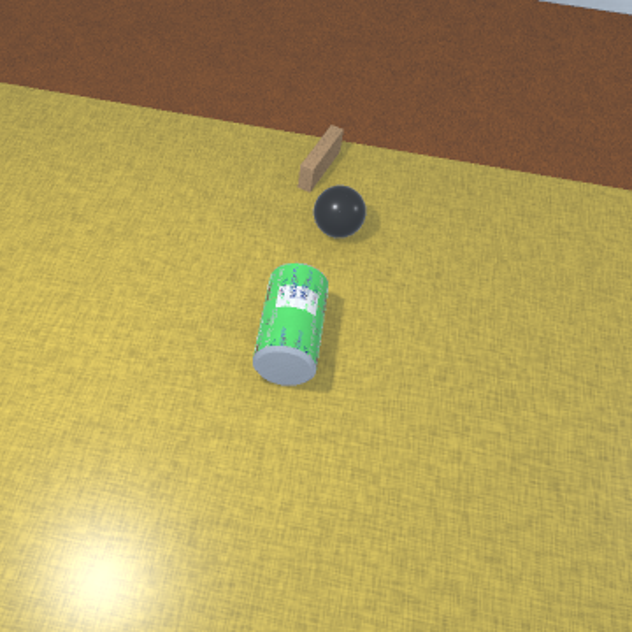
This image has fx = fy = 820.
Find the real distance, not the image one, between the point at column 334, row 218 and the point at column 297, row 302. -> 156 millimetres
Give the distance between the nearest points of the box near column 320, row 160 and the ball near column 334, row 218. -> 40 millimetres
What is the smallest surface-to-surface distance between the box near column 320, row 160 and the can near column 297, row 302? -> 180 millimetres
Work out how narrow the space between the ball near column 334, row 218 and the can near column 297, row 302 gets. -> 89 millimetres
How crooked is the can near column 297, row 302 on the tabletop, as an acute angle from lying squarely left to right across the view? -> 83 degrees
